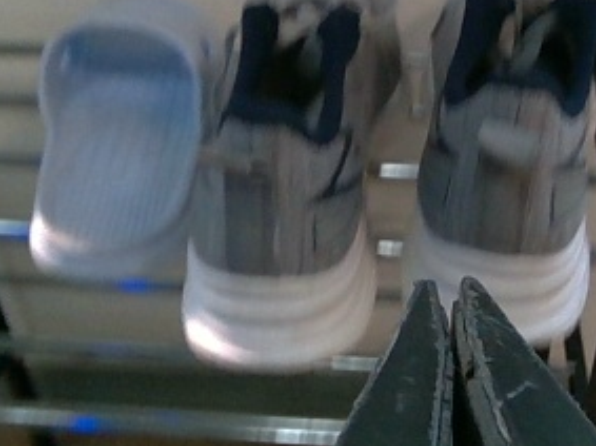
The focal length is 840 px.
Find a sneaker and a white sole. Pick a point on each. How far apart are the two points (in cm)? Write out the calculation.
Sneaker: at (281, 276), depth ≈ 30.7 cm
White sole: at (257, 322), depth ≈ 31.5 cm
Difference across the image ≈ 2.1 cm
Depth difference = 31.5 - 30.7 = 0.8 cm
Distance = √(difference across the image² + depth difference²) = √(2.1² + 0.8²) = 2.2 cm
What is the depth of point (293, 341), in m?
0.32
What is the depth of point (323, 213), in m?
0.30
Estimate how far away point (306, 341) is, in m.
0.32
